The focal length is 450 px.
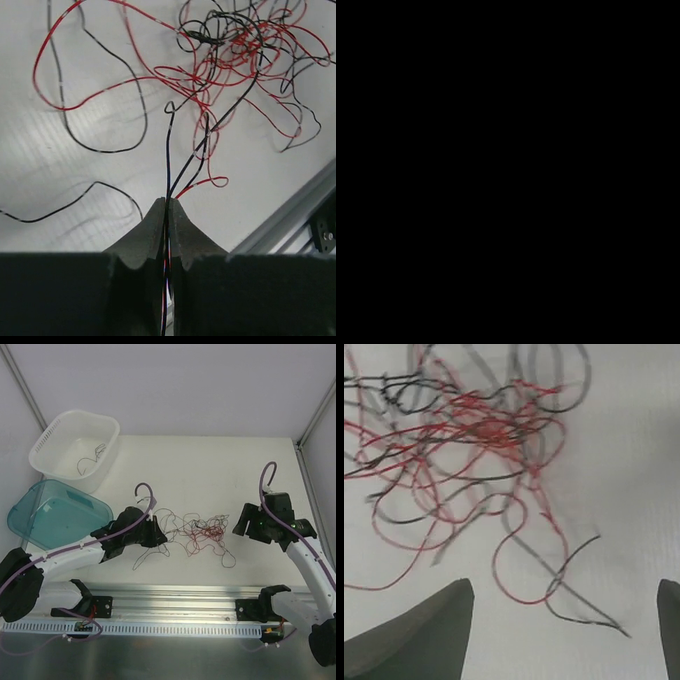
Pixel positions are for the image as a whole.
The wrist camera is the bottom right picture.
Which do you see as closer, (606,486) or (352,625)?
(606,486)

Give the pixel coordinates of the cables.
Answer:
(451, 432)

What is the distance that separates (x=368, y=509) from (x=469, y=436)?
10.5cm

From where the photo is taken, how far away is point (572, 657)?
30.3cm

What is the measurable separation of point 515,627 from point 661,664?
0.104 meters

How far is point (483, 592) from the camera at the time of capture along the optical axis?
320 mm

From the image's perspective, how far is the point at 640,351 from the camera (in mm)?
239

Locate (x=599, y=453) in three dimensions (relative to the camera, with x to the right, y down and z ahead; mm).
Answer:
(51, -35, 261)

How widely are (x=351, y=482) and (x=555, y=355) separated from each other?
7.06 inches

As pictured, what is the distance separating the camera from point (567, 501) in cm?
27.6

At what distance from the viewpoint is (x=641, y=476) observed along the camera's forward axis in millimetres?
254

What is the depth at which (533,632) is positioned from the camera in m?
0.311

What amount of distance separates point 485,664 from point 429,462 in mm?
154

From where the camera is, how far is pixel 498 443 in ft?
0.941

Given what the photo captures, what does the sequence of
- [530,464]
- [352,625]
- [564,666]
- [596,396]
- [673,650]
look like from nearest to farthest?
[673,650], [596,396], [530,464], [564,666], [352,625]

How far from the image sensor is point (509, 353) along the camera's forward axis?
270mm

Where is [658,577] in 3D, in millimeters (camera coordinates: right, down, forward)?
(89, 39, 264)
